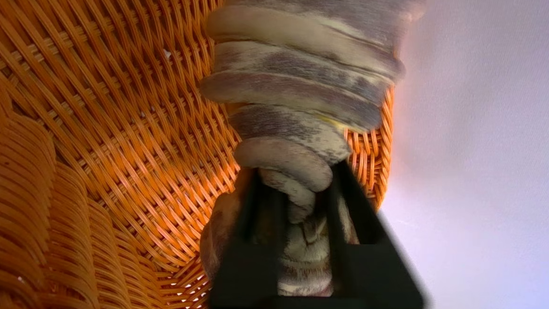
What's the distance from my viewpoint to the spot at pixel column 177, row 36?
15.0 cm
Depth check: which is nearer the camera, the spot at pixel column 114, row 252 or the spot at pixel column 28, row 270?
The spot at pixel column 28, row 270
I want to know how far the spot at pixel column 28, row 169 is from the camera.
9.6 cm
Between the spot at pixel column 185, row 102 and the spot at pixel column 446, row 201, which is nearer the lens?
The spot at pixel column 185, row 102
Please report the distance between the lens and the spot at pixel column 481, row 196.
22.1 cm
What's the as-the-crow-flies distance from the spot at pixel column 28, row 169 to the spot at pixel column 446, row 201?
25.9 cm
